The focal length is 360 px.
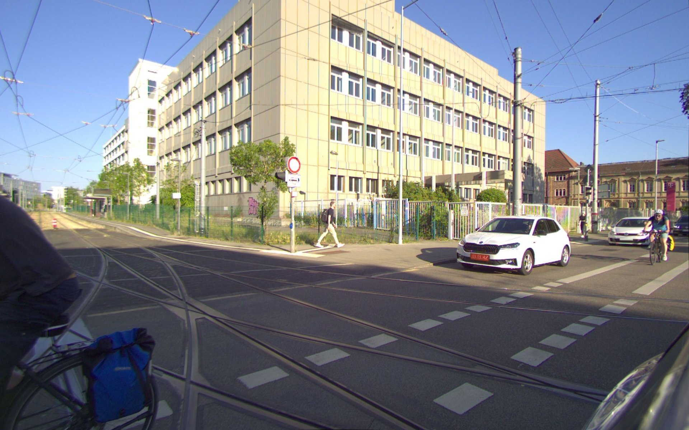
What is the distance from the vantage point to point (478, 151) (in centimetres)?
5123

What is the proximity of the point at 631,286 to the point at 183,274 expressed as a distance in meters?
9.52

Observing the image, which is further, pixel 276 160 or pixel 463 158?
pixel 463 158

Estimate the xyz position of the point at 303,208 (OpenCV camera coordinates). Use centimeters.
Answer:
(-289, -23, 2854)

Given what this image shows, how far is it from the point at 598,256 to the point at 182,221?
80.5 ft

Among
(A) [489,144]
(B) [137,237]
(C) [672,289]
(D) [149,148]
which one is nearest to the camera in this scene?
(C) [672,289]

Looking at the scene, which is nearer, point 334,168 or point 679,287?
point 679,287

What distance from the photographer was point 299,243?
1602cm

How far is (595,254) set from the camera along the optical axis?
42.7 ft

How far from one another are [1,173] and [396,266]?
28.1 feet

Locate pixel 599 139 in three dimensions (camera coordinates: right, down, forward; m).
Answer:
(19.37, -5.11, 26.62)

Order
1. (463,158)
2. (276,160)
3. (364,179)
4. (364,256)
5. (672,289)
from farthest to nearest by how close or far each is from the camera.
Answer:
1. (463,158)
2. (364,179)
3. (276,160)
4. (364,256)
5. (672,289)

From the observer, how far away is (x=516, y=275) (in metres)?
8.30

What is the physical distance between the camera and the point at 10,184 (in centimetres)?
171

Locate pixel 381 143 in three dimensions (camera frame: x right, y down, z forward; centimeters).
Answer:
(470, -742, 4042)

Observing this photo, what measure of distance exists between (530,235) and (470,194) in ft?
141

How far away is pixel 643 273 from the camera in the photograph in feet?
28.5

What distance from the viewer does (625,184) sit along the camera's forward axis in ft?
249

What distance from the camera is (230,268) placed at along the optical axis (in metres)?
9.07

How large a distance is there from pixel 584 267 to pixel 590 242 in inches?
433

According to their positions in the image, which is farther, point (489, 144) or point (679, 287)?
point (489, 144)

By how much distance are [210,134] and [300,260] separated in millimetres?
35492

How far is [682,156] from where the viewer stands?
2843 inches
